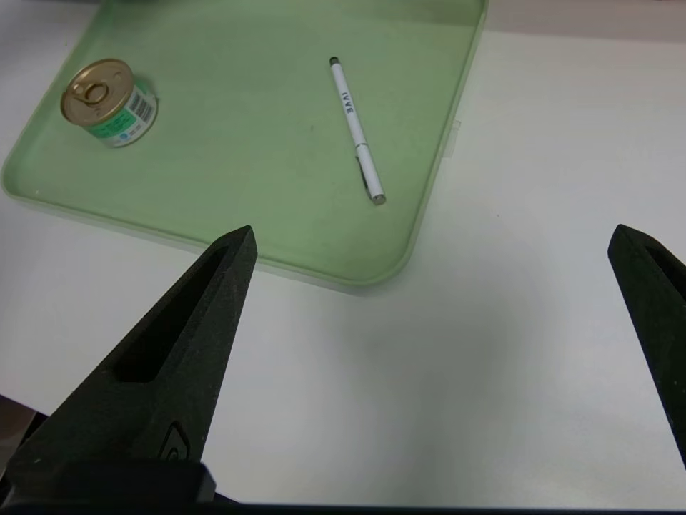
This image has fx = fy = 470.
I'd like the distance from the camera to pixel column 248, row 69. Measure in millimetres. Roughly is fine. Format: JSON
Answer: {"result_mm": 403}
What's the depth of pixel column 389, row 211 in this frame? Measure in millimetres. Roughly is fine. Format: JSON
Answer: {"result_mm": 317}
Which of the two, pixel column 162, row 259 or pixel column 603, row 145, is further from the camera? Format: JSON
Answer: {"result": "pixel column 162, row 259"}
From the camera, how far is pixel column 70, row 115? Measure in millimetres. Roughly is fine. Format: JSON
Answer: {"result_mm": 397}
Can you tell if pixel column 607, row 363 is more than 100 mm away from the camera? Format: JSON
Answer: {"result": true}
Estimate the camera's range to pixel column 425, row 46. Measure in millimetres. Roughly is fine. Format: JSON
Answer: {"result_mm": 355}
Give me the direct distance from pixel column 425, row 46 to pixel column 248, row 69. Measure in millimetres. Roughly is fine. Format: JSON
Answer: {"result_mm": 151}
